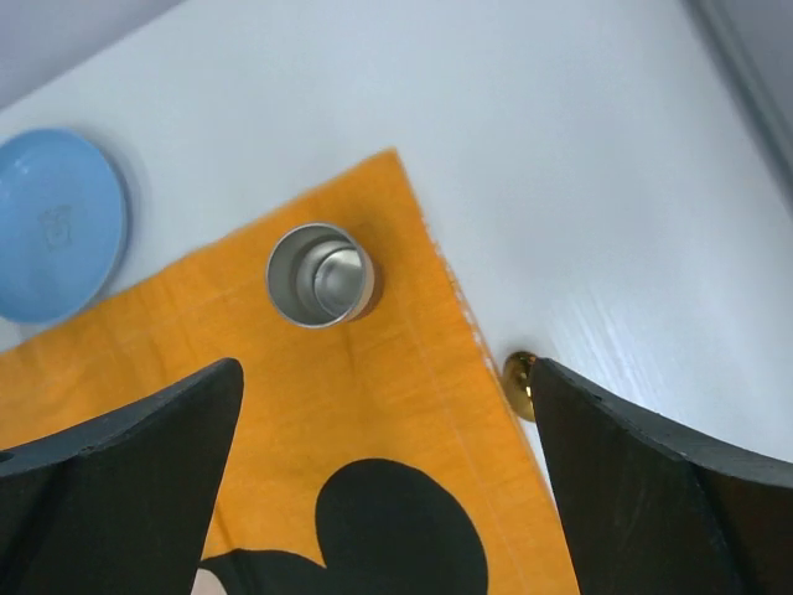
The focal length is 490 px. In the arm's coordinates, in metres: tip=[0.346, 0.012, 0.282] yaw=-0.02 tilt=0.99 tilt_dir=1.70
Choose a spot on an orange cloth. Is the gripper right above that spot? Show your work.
Orange cloth: at (394, 384)
Spot straight below the gripper: (459, 355)
Offset right in the picture ≈ -0.056 m
Offset up in the picture ≈ -0.025 m
Picture right, in the arm's axes = (cos(yaw), sin(yaw)) = (cos(-0.02), sin(-0.02)) = (1.000, -0.020)
Picture up, in the arm's axes = (-sin(yaw), cos(yaw)) = (0.020, 1.000)
Move = offset right * picture right + offset up * picture up = -0.056 * (1.000, -0.020) + (-0.025) * (0.020, 1.000) = (-0.057, -0.024) m
Goal = tip + move = (0.346, 0.012) + (-0.057, -0.024) = (0.289, -0.012) m
Length of the move = sqrt((-0.057)^2 + (-0.024)^2) = 0.062 m
Lined up (within 0.02 m)? 0.062 >= 0.02, so no
